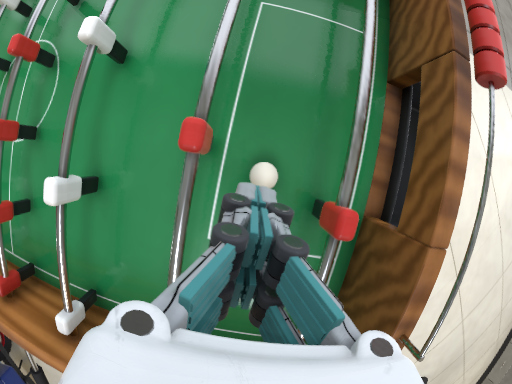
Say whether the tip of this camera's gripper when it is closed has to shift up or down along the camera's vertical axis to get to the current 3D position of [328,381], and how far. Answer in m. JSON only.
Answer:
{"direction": "down", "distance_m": 0.016}

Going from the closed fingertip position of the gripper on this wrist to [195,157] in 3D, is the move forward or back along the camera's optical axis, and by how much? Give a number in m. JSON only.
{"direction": "forward", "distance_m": 0.062}

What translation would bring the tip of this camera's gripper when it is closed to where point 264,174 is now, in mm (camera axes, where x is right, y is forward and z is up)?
(14, 119, 42)

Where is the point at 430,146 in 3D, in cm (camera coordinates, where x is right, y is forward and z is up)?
(17.6, 19.6, 4.6)

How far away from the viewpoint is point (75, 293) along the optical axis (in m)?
0.307

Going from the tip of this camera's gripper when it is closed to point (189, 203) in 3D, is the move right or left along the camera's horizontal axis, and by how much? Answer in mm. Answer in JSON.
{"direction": "left", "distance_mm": 57}

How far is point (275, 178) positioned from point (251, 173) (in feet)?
0.092

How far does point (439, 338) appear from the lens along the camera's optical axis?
50.86 inches

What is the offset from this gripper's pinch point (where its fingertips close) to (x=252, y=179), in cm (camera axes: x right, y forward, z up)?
(0.0, 12.7, 3.7)

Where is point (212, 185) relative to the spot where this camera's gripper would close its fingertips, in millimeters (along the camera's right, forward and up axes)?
(-50, 151, 31)

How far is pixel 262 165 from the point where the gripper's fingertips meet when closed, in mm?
136

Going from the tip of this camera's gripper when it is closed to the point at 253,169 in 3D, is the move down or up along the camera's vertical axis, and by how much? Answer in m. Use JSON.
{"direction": "up", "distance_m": 0.049}

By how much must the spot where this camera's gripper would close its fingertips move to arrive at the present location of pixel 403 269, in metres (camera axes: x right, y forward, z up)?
(0.154, 0.058, -0.056)

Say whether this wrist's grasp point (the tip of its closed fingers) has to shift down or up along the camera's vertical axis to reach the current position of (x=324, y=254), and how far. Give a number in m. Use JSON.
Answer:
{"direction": "down", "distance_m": 0.039}

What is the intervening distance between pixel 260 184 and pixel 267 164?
2.4cm

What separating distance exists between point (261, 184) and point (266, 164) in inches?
0.94

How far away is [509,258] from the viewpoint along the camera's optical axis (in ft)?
4.154

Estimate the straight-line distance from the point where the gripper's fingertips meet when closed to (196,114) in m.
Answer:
0.119

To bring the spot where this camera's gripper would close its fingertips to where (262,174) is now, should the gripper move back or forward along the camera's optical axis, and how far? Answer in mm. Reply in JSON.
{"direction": "forward", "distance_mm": 119}

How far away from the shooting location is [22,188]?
280mm
